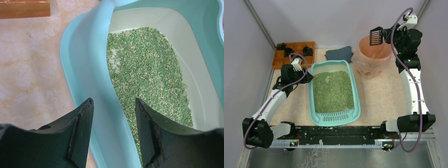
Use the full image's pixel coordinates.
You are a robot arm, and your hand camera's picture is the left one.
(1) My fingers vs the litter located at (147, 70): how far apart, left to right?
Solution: right by 8.2 centimeters
